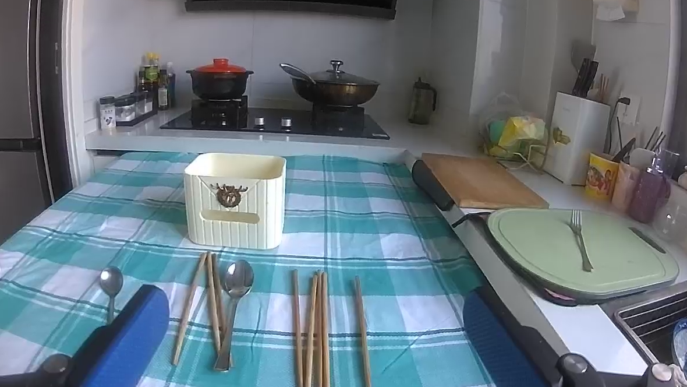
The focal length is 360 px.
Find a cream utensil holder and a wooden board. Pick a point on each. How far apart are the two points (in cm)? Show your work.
Cream utensil holder: at (234, 194), depth: about 54.4 cm
Wooden board: at (477, 183), depth: about 70.9 cm
Gap across the image: about 47.1 cm
Depth gap = 70.9 - 54.4 = 16.5 cm
Total distance = sqrt(gap across the image^2 + depth gap^2) = sqrt(47.1^2 + 16.5^2) = 49.9 cm
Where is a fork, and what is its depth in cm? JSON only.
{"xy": [577, 215], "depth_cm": 54.8}
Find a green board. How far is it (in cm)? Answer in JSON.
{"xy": [538, 239], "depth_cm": 49.2}
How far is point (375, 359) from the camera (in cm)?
36.9
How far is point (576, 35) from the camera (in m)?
0.818
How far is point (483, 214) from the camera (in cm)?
58.3
